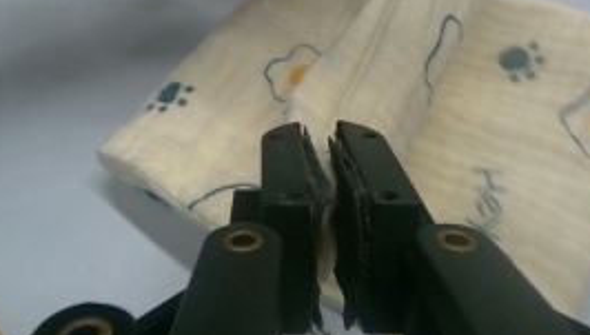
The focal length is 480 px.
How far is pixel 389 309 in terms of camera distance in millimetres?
79

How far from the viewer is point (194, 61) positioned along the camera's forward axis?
0.650ft

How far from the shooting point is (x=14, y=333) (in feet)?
0.54

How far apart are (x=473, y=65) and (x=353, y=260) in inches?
5.17

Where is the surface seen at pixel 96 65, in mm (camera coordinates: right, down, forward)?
(-92, -47, 218)

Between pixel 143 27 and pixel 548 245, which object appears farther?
pixel 143 27

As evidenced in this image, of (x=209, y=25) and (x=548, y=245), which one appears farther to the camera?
(x=209, y=25)

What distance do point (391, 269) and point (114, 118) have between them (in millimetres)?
160

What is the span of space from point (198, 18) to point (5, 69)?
0.10m

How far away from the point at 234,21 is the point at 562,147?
5.38 inches

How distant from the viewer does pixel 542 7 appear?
19.0 centimetres

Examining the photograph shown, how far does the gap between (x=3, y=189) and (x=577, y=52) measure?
228mm

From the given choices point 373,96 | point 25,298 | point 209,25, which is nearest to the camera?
point 373,96

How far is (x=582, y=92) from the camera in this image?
0.563ft

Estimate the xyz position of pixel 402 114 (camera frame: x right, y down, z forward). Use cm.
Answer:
(2.8, -1.4, 12.7)

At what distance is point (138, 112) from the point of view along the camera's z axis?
0.19m

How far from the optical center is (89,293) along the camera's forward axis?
0.550ft

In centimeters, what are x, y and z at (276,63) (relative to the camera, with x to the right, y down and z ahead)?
(-0.8, -4.3, 19.4)

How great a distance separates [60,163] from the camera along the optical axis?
19.4 centimetres

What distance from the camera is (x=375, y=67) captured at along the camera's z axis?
0.410 ft

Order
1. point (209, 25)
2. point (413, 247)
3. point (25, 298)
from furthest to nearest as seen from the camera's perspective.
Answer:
point (209, 25) → point (25, 298) → point (413, 247)

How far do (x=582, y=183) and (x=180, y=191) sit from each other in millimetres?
132

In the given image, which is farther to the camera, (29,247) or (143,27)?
(143,27)
